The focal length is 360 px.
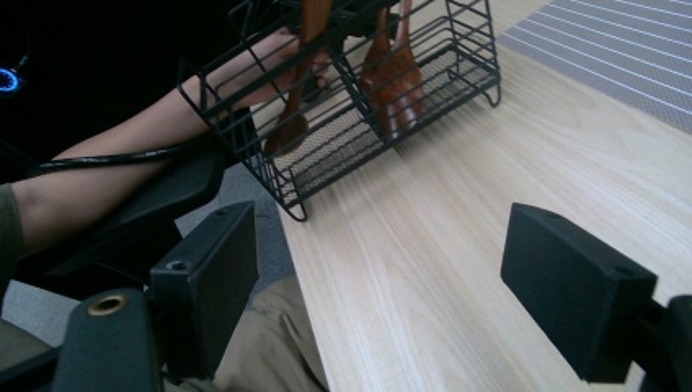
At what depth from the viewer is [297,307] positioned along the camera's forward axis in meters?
0.395

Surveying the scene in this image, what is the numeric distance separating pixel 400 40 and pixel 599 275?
24.0 centimetres

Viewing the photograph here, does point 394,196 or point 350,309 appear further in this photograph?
point 394,196

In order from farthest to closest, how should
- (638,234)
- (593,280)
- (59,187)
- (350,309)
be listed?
(59,187)
(350,309)
(638,234)
(593,280)

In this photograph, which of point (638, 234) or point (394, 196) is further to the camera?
point (394, 196)

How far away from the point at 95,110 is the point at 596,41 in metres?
1.258

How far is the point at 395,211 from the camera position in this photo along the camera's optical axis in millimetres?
278

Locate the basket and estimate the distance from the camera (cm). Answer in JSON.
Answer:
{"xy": [359, 98], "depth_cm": 27.6}

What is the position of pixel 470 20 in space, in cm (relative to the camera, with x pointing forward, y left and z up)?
(39.6, -14.0, 19.7)

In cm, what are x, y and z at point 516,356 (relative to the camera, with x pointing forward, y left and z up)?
(18.4, -8.9, -8.4)

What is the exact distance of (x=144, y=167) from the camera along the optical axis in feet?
1.246

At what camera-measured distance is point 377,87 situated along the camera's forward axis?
0.874ft

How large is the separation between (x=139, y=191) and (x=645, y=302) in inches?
17.03

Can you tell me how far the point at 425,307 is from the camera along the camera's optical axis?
0.221 meters

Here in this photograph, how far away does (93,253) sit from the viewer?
403 millimetres

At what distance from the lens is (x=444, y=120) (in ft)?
1.037

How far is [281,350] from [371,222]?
17.3 centimetres

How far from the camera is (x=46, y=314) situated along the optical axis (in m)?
1.581
